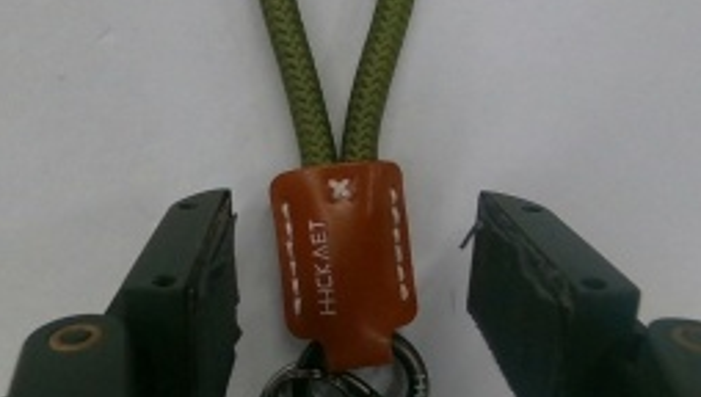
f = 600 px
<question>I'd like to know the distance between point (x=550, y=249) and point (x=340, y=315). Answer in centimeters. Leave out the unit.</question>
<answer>4.4</answer>
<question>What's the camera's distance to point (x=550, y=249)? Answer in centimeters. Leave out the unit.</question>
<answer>8.6</answer>
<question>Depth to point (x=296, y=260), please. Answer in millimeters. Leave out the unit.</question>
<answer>115</answer>
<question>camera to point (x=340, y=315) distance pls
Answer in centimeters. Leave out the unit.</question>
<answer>11.5</answer>
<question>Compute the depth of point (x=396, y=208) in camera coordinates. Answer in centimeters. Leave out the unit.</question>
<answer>11.7</answer>
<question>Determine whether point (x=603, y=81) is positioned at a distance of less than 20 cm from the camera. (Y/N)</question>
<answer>Y.</answer>
